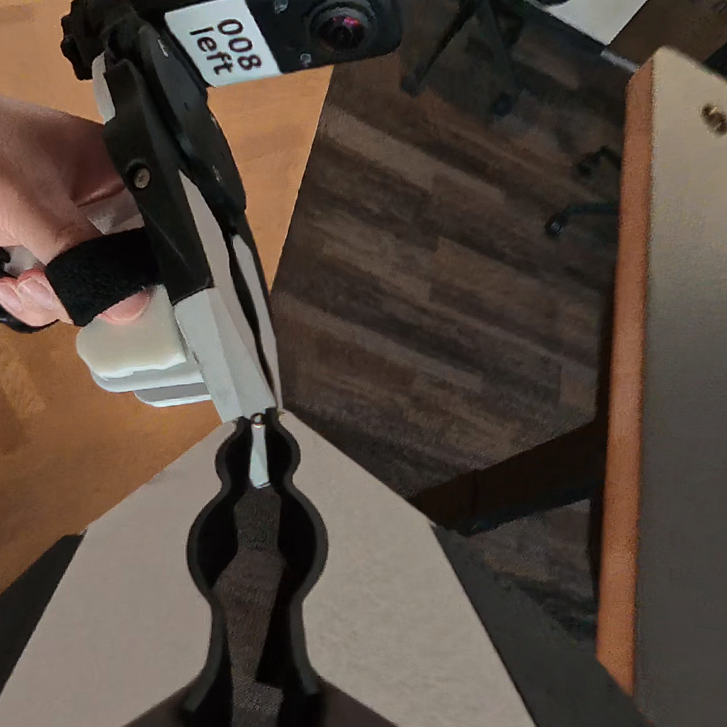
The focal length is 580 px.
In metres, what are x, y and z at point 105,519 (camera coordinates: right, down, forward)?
(-0.044, 0.027, 0.089)

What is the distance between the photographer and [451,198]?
2153mm

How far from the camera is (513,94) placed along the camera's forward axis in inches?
95.31

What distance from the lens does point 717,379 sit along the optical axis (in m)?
0.526

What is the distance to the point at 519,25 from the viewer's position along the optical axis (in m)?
2.639

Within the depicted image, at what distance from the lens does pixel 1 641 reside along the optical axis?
64 millimetres

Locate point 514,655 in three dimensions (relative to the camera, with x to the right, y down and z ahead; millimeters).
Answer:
(19, 38, 73)

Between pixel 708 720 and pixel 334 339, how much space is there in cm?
137.7

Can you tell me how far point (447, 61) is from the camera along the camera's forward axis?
246.4cm

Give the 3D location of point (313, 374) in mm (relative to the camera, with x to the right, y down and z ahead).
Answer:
(-156, 54, 1610)

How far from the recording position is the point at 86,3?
8.81 inches

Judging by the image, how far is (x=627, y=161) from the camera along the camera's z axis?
648mm

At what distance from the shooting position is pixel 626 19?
2757 mm
